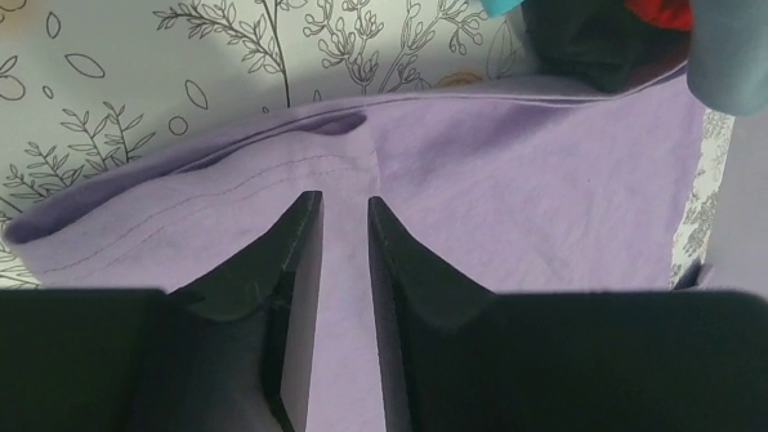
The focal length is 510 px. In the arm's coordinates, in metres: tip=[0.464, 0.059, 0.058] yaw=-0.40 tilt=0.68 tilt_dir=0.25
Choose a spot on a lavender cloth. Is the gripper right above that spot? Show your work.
Lavender cloth: pixel (552, 191)
Going straight down, the gripper lands at: (292, 161)
Offset right in the image ≈ 0.164 m
Offset up in the image ≈ -0.073 m
Image right, in the arm's axes = (cos(yaw), sin(yaw)) = (cos(-0.40), sin(-0.40)) = (0.921, -0.389)
Image up, in the arm's axes = (-sin(yaw), cos(yaw)) = (0.389, 0.921)
Move = offset right × image right + offset up × image up = 0.164 × (0.921, -0.389) + (-0.073) × (0.389, 0.921) = (0.123, -0.131) m
New position = tip + move = (0.464, 0.059) + (0.123, -0.131) = (0.587, -0.072) m
Length of the move = √(0.123² + (-0.131)²) = 0.180 m
Lined up (within 0.02 m)? 0.180 ≥ 0.02, so no
